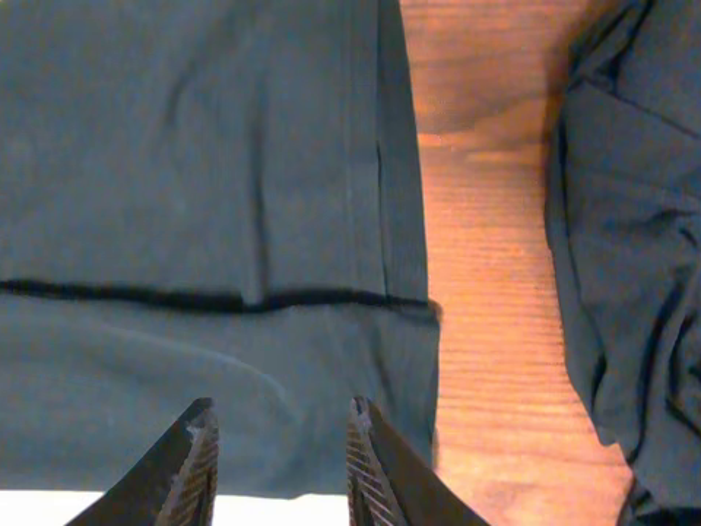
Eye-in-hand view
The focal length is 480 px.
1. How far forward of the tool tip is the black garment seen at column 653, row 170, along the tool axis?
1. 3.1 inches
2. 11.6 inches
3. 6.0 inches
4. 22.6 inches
3
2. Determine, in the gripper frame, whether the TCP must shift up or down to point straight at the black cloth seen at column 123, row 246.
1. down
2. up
1
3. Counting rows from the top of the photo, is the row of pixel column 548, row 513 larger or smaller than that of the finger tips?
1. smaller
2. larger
2
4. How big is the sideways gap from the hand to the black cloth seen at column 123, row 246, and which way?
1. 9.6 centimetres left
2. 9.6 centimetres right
1
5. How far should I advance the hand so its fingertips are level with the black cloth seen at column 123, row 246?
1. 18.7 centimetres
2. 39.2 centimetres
1
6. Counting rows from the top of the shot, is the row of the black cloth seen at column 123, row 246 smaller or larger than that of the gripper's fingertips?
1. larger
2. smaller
2
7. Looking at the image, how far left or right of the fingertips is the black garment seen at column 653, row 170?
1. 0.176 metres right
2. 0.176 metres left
1
